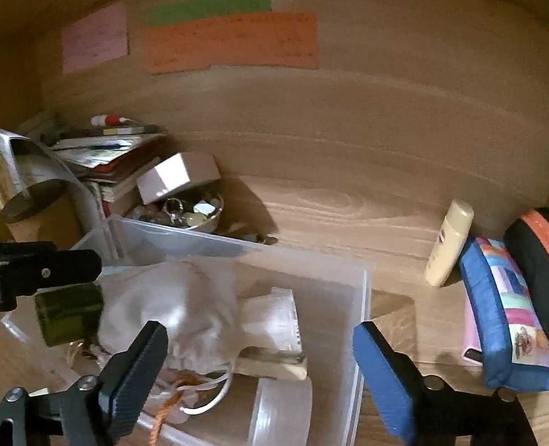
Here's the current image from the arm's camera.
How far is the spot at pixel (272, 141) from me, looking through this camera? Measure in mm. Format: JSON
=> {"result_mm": 305}
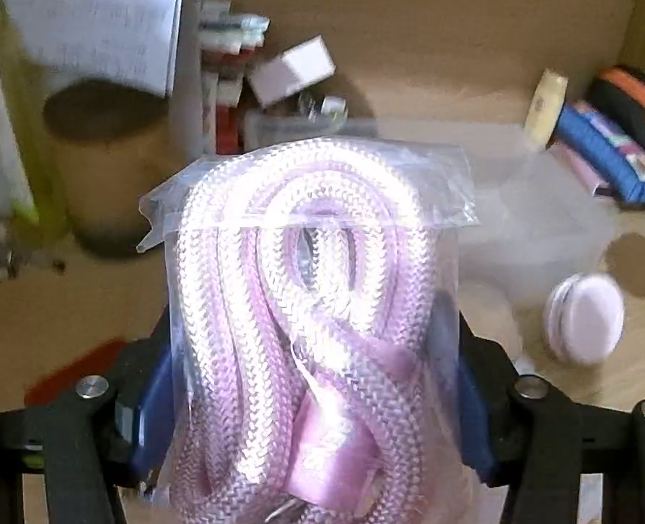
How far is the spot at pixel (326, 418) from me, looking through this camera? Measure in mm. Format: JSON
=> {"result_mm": 90}
